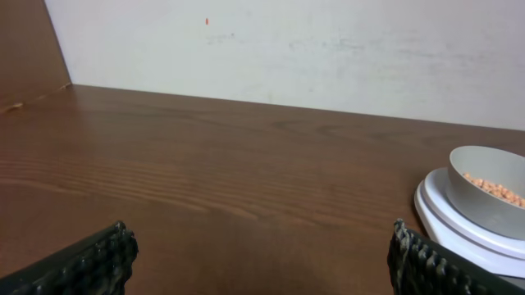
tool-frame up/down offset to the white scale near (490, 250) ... 13.8 cm down
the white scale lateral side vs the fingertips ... right
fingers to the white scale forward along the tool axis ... 12.3 cm
